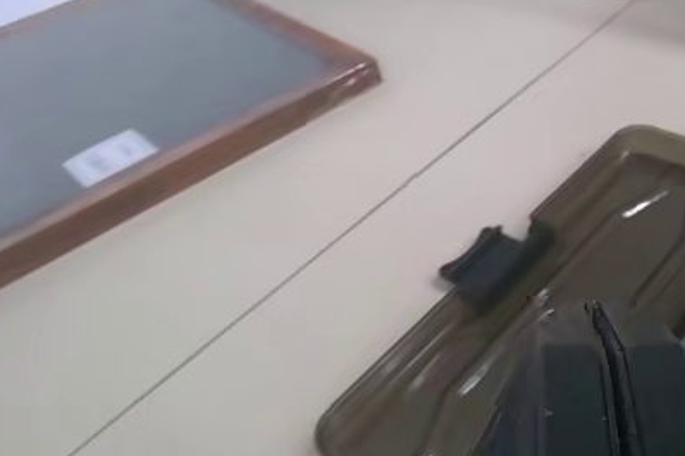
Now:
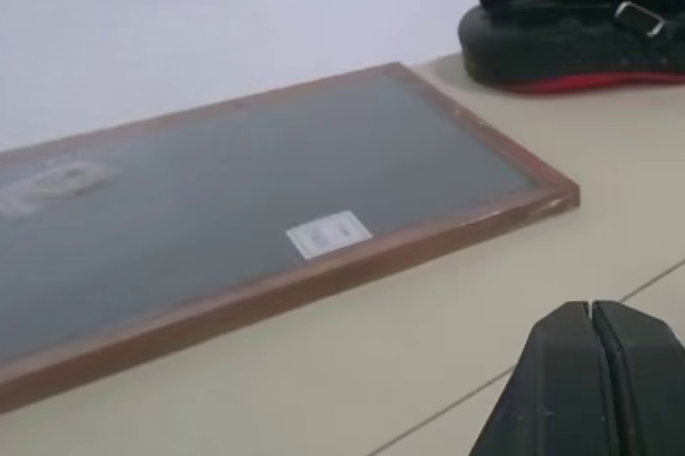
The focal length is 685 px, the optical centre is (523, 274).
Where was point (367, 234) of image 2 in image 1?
[151, 150]
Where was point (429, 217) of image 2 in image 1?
[220, 120]
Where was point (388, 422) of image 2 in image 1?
[195, 331]
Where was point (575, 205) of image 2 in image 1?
[378, 80]
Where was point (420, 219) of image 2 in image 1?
[211, 123]
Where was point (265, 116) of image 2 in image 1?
[27, 43]
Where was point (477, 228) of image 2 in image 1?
[273, 121]
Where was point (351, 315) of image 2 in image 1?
[149, 235]
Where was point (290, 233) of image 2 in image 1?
[67, 164]
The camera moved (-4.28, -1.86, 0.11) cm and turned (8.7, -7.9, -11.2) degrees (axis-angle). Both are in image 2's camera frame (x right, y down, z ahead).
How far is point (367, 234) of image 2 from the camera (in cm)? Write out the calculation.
In image 1: (151, 150)
Lens distortion: small
Without the rotation = (151, 150) rotated by (-8.7, 7.9, 11.2) degrees = (290, 204)
Parallax in x = 290 - 367 = -77 px
Pixels from centre = 290 - 523 = -233 px
Depth = (focal length * move right - pixels from centre * move ahead) / parallax = (685 * (-4.28) - (-233) * 0.11) / (-77) = (-2931.8 - (-25.63)) / (-77) = -2906.17 / (-77) = 37.7 cm
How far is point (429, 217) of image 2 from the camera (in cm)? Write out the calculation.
In image 1: (220, 120)
Lens distortion: small
Without the rotation = (220, 120) rotated by (-8.7, 7.9, 11.2) degrees = (356, 188)
Parallax in x = 356 - 429 = -73 px
Pixels from centre = 356 - 523 = -167 px
Depth = (focal length * move right - pixels from centre * move ahead) / parallax = (685 * (-4.28) - (-167) * 0.11) / (-73) = (-2931.8 - (-18.37)) / (-73) = -2913.43 / (-73) = 39.9 cm
